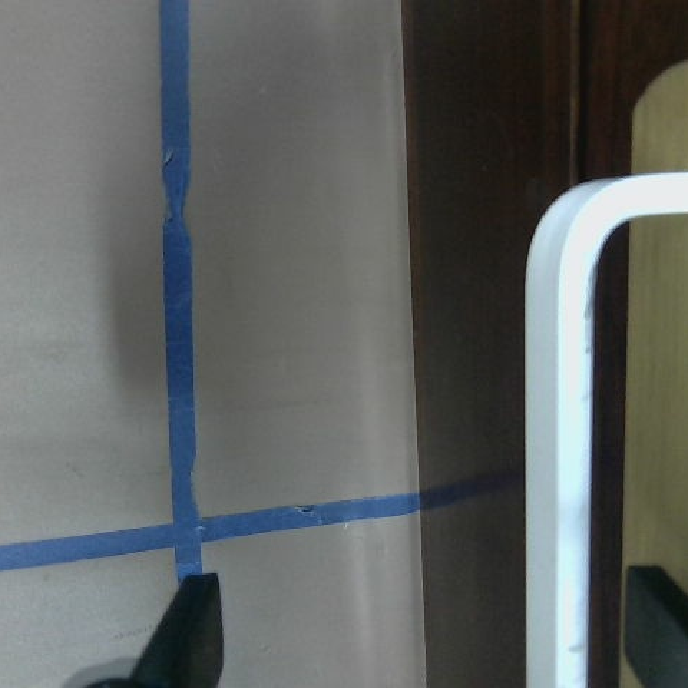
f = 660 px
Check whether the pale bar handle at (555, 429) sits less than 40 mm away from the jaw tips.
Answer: no
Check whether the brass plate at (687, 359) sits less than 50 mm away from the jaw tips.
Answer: no
